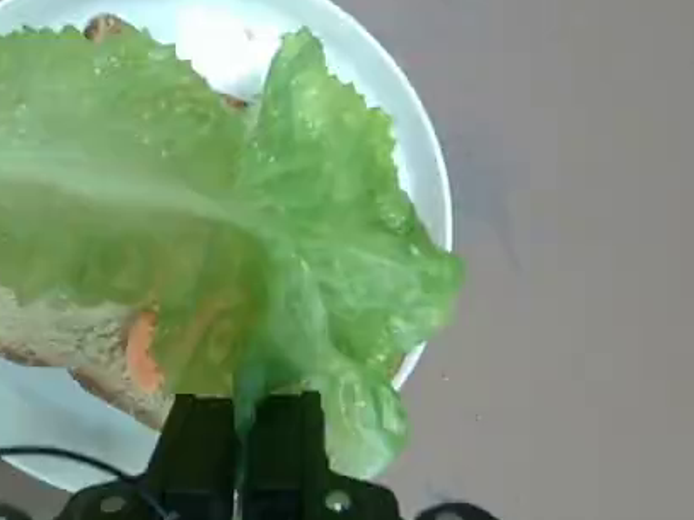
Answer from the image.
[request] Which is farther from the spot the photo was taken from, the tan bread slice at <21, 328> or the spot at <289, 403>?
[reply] The tan bread slice at <21, 328>
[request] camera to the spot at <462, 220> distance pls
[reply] Around 25.4cm
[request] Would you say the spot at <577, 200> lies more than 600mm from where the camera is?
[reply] Nope
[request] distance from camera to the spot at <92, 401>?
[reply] Around 22.8cm
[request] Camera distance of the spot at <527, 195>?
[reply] Around 25.8cm
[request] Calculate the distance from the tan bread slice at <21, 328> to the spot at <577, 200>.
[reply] Around 20.7cm
